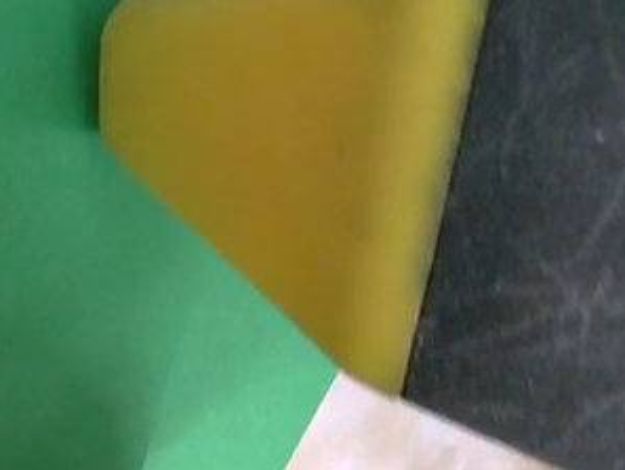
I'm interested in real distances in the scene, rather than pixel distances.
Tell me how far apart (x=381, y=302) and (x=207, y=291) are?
0.05 metres

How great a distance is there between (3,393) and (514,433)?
2.02 inches

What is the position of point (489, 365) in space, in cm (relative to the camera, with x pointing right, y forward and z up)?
(1.3, 6.3, -1.0)

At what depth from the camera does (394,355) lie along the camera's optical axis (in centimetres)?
6.3

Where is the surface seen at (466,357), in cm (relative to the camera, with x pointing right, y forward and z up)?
(1.1, 6.2, -0.9)

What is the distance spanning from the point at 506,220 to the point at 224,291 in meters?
0.06

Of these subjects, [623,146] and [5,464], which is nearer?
[623,146]

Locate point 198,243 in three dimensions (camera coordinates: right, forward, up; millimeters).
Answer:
(-14, 102, -1)

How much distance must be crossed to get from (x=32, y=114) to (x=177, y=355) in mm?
37

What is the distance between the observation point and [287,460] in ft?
0.41

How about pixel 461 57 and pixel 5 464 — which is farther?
pixel 5 464

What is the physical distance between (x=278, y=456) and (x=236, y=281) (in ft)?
0.10

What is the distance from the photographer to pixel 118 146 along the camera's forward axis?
3.21 inches

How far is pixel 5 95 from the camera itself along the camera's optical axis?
77 mm

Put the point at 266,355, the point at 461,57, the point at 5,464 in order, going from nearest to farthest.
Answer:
the point at 461,57 → the point at 5,464 → the point at 266,355

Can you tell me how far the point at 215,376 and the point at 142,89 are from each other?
0.05 m

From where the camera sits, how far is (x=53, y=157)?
8.3 cm

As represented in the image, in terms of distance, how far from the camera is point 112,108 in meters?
0.08

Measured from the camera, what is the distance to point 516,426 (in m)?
0.07

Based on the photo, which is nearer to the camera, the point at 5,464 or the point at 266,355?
the point at 5,464

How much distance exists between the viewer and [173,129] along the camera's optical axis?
0.07 metres

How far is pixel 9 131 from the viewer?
0.256ft

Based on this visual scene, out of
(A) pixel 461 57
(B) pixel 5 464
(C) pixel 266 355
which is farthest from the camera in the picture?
(C) pixel 266 355
